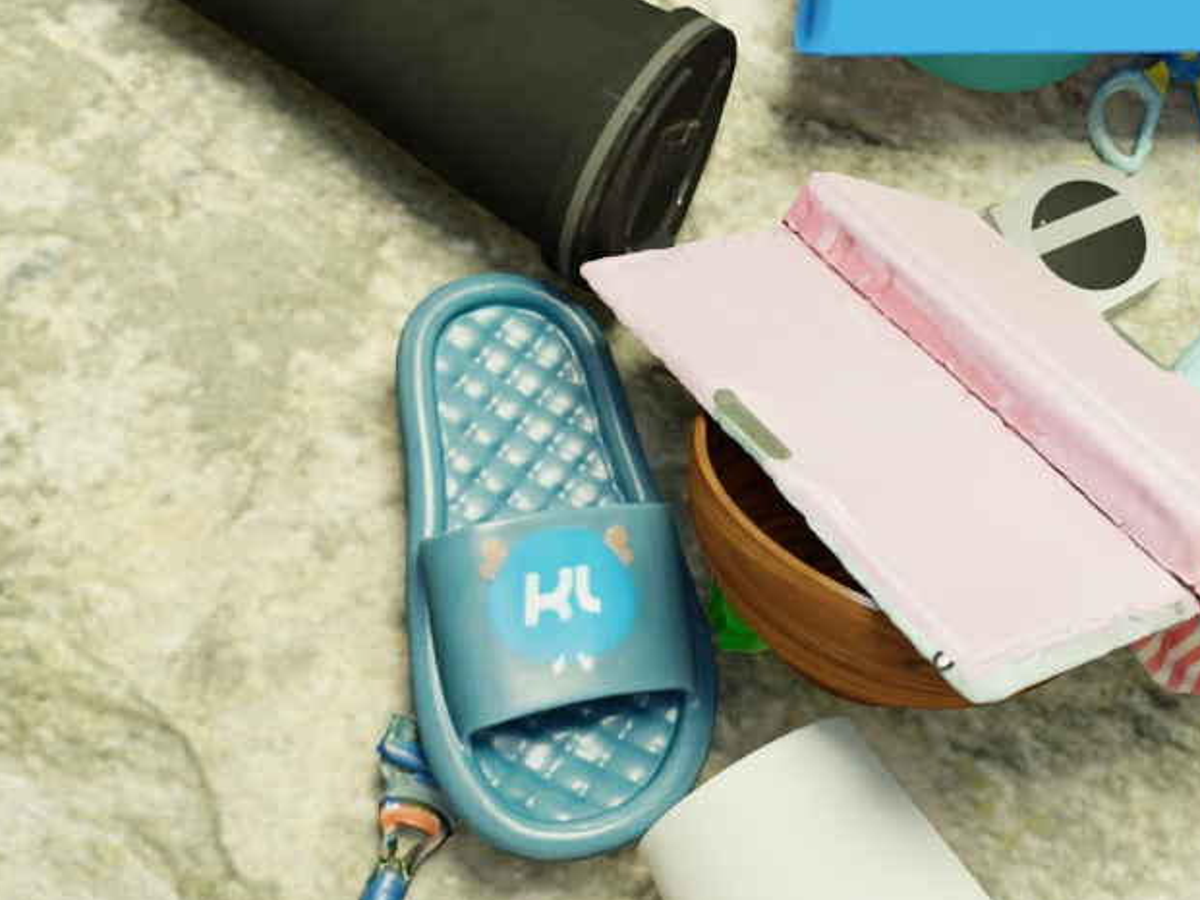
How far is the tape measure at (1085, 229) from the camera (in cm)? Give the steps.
Edge pixels: (1038, 172), (1129, 303)
True size: about 6.3 cm
Size in pixels = sqrt((1129 - 1038)^2 + (303 - 172)^2) = 160 px
Focal length: about 1770 px
Distance from the camera = focal length * true size / size in pixels = 1770 * 6.3 / 160 = 69.7 cm
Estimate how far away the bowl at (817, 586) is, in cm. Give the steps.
Edge pixels: (694, 419), (960, 709)
True size: about 12.7 cm
Size in pixels = sqrt((960 - 694)^2 + (709 - 419)^2) = 394 px
Distance from the camera = focal length * true size / size in pixels = 1770 * 12.7 / 394 = 57.1 cm
